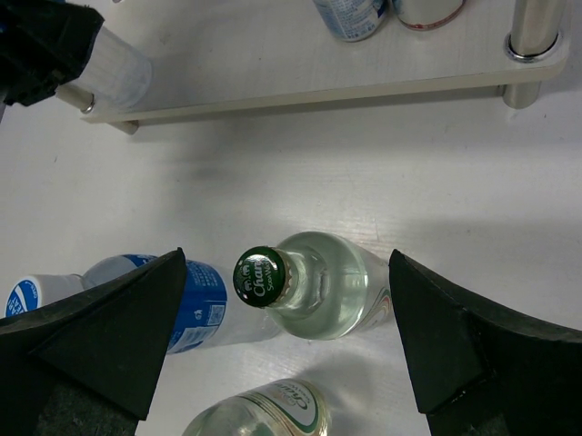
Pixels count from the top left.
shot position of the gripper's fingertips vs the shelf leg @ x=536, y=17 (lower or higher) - lower
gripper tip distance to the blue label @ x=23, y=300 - 12.3 cm
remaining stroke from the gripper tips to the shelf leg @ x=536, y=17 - 12.9 cm
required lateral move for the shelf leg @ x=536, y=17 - right
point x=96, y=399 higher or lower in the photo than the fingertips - lower
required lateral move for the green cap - left
